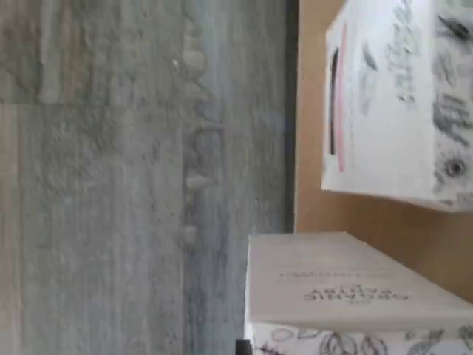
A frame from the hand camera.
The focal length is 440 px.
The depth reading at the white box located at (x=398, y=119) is 19 centimeters.
